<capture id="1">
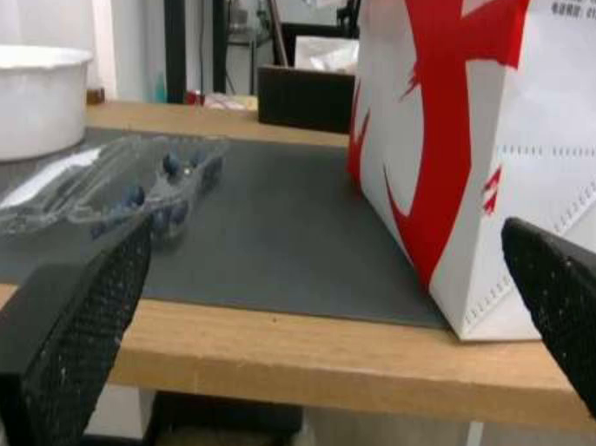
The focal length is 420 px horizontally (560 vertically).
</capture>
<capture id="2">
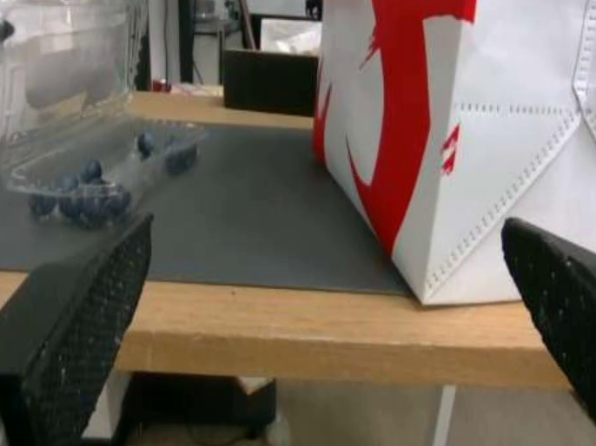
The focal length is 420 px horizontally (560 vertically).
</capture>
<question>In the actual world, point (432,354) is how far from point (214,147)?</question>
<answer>37.2 cm</answer>
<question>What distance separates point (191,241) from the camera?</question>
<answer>32.9 cm</answer>
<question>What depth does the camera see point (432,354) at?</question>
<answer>24.2 cm</answer>
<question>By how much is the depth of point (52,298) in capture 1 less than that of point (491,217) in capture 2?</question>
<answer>17.7 cm</answer>
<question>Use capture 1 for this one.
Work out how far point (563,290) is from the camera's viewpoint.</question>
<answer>9.5 cm</answer>
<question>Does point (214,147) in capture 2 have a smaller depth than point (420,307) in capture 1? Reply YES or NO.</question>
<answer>NO</answer>
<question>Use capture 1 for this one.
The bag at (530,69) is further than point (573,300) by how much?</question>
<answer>13.7 cm</answer>
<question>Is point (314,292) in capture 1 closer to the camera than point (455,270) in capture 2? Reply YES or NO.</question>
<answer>NO</answer>
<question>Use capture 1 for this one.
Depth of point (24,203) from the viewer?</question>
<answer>35.3 cm</answer>
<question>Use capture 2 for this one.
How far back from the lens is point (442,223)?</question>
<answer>25.1 cm</answer>
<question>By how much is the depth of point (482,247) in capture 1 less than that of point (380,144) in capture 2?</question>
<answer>5.4 cm</answer>
